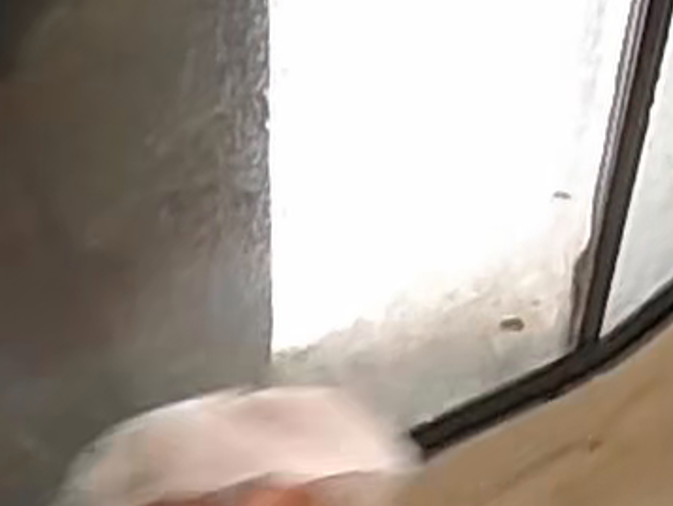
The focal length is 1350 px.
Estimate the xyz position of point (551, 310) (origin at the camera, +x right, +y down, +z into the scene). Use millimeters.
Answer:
(101, 27, 633)

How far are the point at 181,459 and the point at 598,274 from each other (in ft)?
0.713

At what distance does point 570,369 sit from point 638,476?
12.3cm

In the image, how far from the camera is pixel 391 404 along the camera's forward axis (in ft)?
2.124

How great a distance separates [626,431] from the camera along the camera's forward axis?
2.500 ft

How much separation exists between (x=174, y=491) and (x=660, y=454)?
1.192 ft

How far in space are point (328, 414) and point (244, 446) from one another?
3.7 cm

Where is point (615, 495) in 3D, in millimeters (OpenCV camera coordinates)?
(156, 136, 752)

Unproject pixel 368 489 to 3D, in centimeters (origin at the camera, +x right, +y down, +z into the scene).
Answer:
(1.2, 8.8, 50.5)

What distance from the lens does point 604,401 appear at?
0.768 meters

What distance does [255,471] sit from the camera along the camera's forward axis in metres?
0.485

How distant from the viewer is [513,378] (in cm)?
65.8

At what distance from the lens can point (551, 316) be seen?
24.99 inches

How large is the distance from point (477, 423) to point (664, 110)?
329 millimetres

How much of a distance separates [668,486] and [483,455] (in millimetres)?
104

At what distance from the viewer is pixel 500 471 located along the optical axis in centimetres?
75.7

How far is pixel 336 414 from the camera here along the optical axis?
508mm

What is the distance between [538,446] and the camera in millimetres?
762
